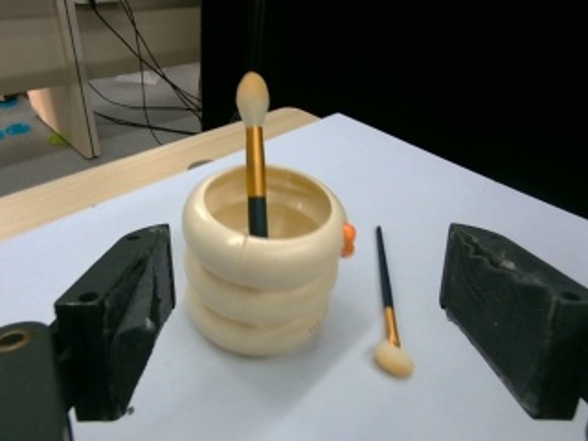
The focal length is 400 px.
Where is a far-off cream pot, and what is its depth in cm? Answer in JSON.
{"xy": [261, 280], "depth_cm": 21.7}
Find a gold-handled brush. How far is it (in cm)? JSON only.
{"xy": [252, 89], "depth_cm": 26.1}
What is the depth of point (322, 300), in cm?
25.8
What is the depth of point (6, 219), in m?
0.39
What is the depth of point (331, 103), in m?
1.12
